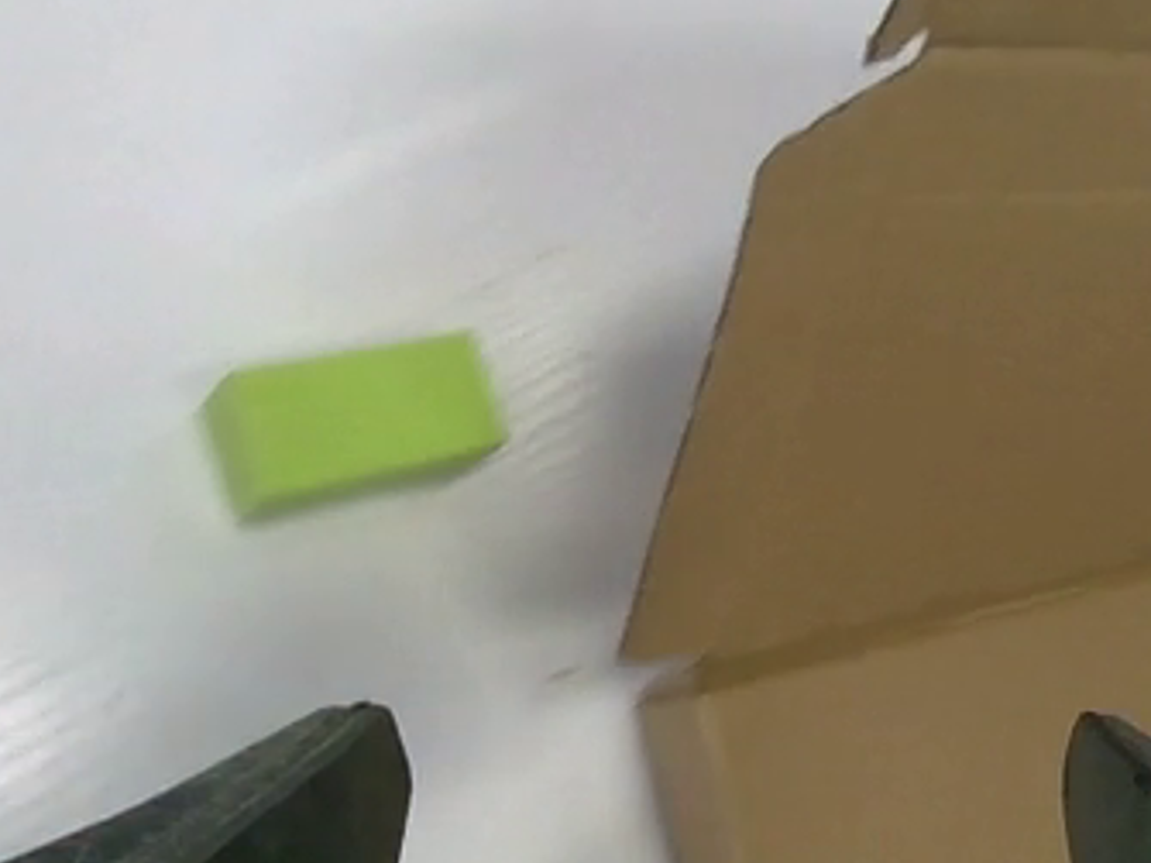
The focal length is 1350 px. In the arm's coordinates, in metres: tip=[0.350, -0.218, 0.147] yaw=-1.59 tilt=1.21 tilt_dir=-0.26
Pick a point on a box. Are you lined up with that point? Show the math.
Box: at (1111, 293)
Spot straight below the gripper: (374, 812)
Error right in the image ≈ 0.096 m
Error up in the image ≈ 0.091 m
Image right, in the arm's axes = (cos(yaw), sin(yaw)) = (cos(-1.59), sin(-1.59)) = (-0.019, -1.000)
Image up, in the arm's axes = (-sin(yaw), cos(yaw)) = (1.000, -0.019)
Move = error right · image right + error up · image up = 0.096 · (-0.019, -1.000) + 0.091 · (1.000, -0.019) = (0.089, -0.098) m
Target = tip + move = (0.350, -0.218) + (0.089, -0.098) = (0.439, -0.316) m
Distance to move = √(0.089² + (-0.098)²) = 0.132 m
Lined up (within 0.02 m)? 0.132 ≥ 0.02, so no
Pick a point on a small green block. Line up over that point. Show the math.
Small green block: at (310, 431)
Spot straight below the gripper: (374, 812)
Error right in the image ≈ -0.024 m
Error up in the image ≈ 0.069 m
Image right, in the arm's axes = (cos(yaw), sin(yaw)) = (cos(-1.59), sin(-1.59)) = (-0.019, -1.000)
Image up, in the arm's axes = (-sin(yaw), cos(yaw)) = (1.000, -0.019)
Move = error right · image right + error up · image up = -0.024 · (-0.019, -1.000) + 0.069 · (1.000, -0.019) = (0.069, 0.023) m
Target = tip + move = (0.350, -0.218) + (0.069, 0.023) = (0.419, -0.195) m
Distance to move = √(0.069² + 0.023²) = 0.073 m
Lined up before moving (within 0.02 m)? 0.073 ≥ 0.02, so no
